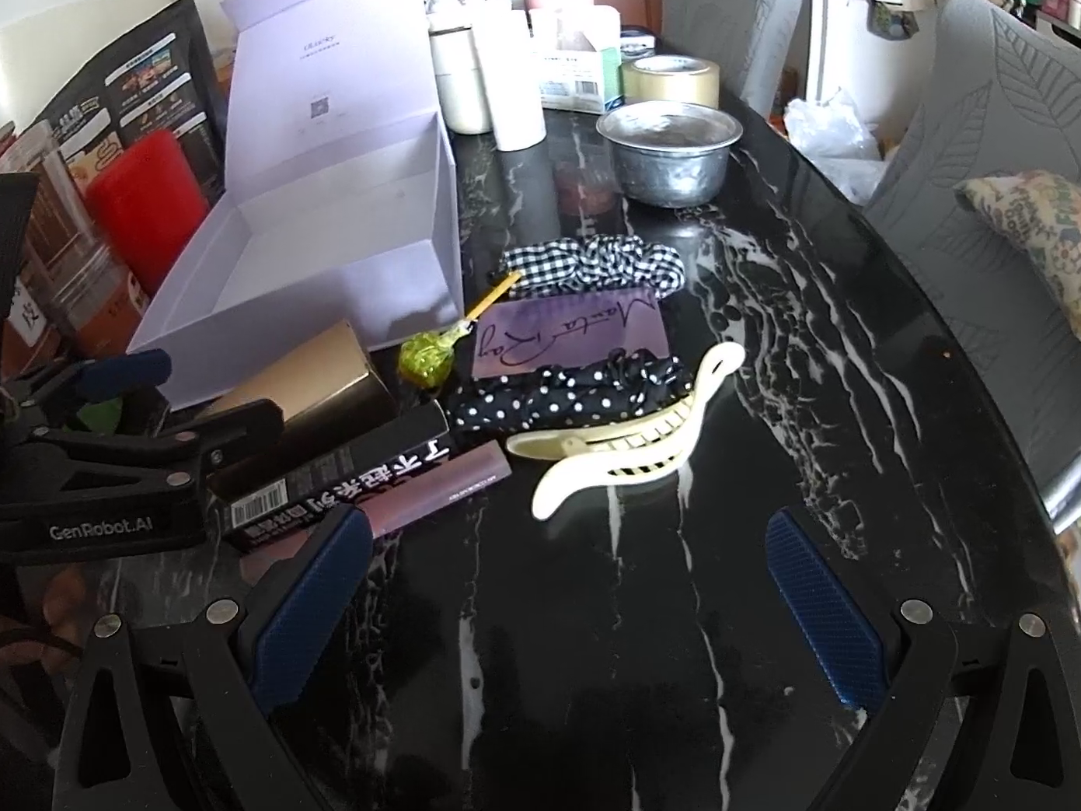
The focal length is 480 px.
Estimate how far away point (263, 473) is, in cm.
18.3
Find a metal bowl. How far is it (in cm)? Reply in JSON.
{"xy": [667, 149], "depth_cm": 26.0}
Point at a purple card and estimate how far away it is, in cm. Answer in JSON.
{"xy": [521, 336], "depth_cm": 22.5}
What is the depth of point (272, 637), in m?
0.06
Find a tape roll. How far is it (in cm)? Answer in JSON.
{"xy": [681, 79], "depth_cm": 39.5}
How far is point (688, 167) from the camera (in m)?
0.27
